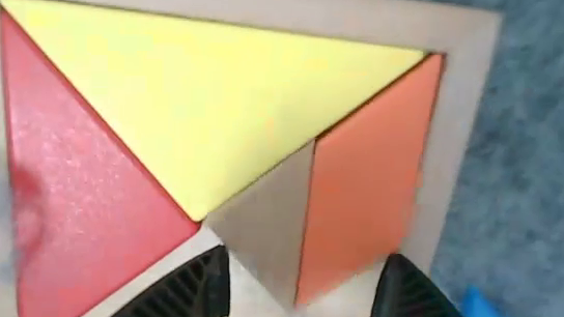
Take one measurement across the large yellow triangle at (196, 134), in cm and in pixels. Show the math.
True size ~ 4.7 cm
Edge pixels: (186, 212), (212, 21)
Size in pixels = sqrt((212 - 186)**2 + (212 - 21)**2) = 193 px
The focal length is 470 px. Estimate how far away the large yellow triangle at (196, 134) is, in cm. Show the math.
Distance = focal length * true size / size in pixels = 470 * 4.7 / 193 = 11.4 cm
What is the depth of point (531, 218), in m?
0.128
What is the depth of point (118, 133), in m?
0.114
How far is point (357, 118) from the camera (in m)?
0.111
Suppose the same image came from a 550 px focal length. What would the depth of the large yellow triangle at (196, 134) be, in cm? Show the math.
Distance = focal length * true size / size in pixels = 550 * 4.7 / 193 = 13.4 cm
